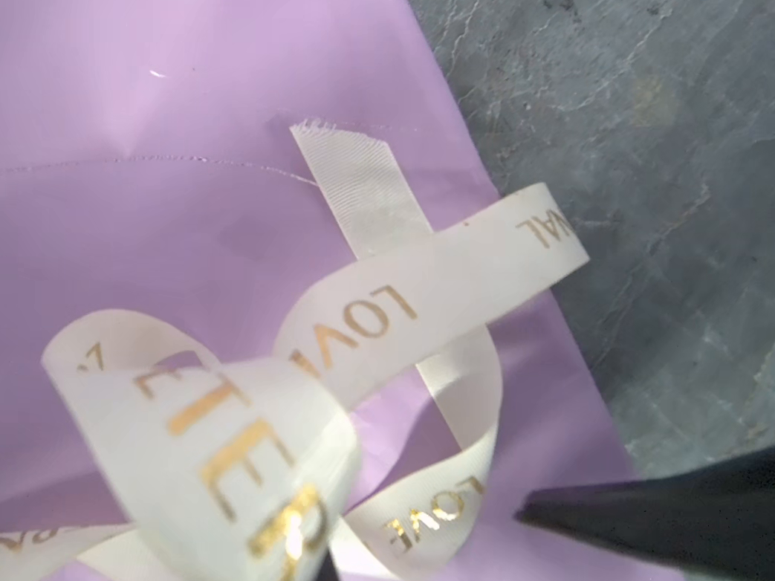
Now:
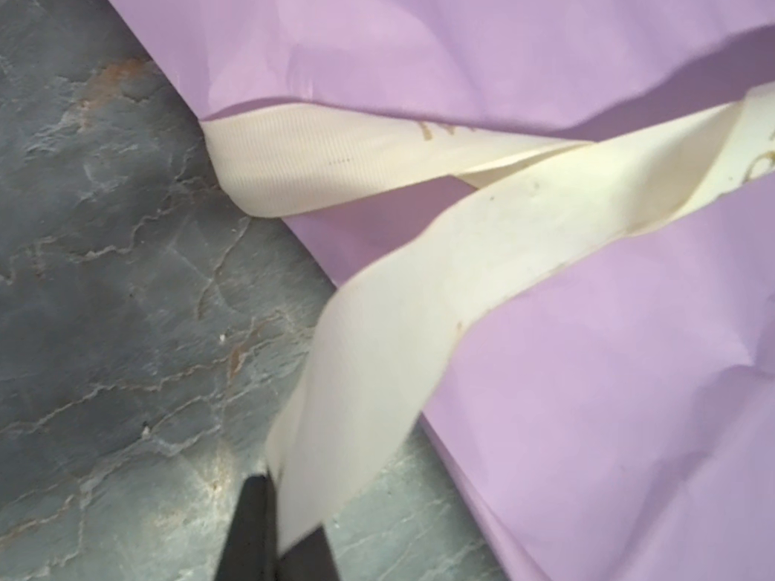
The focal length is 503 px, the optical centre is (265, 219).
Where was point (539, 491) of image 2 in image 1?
out of view
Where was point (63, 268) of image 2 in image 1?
out of view
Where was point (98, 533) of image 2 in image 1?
out of view
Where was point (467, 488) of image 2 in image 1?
out of view
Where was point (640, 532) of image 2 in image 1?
out of view
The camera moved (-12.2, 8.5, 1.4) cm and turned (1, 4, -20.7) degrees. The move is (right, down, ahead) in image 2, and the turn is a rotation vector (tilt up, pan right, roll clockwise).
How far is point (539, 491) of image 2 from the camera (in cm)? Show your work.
In image 1: out of view, so can't triangulate
Estimated depth: about 14.0 cm
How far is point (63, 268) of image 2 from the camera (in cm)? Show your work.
In image 1: out of view, so can't triangulate
Estimated depth: about 14.8 cm
